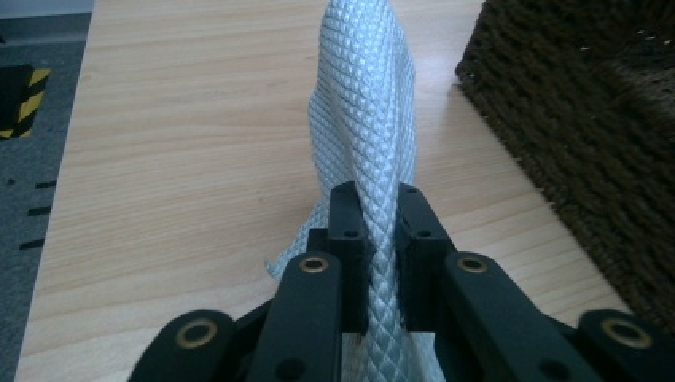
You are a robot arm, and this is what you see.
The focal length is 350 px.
closest to lens, the cloth located at x=366, y=120 or the table located at x=182, y=129 - The cloth
spatial distance the table located at x=182, y=129 to the cloth located at x=366, y=120 - 16.0 centimetres
depth at point x=183, y=260 - 16.6 centimetres
true distance point x=124, y=352 to point x=225, y=126 - 13.5 centimetres
